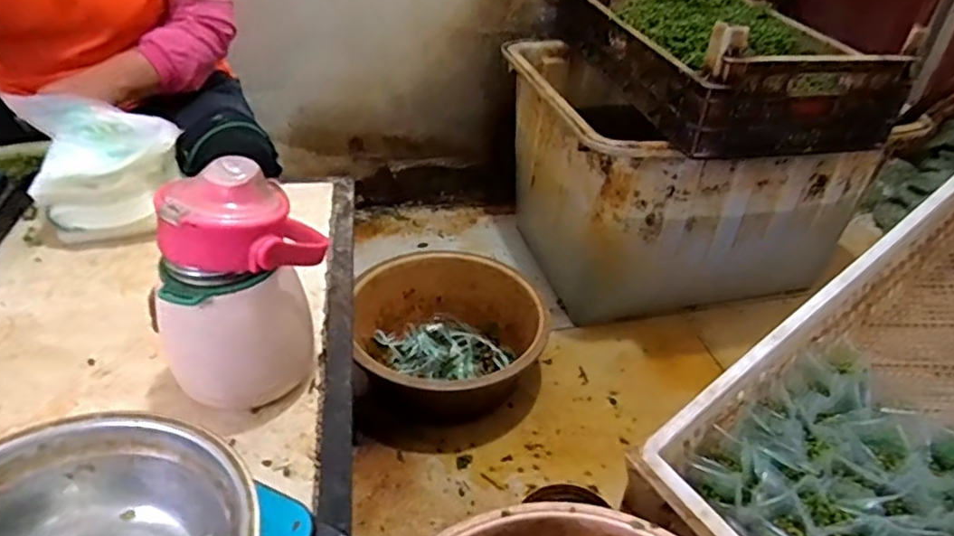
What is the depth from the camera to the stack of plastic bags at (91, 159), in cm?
68.6
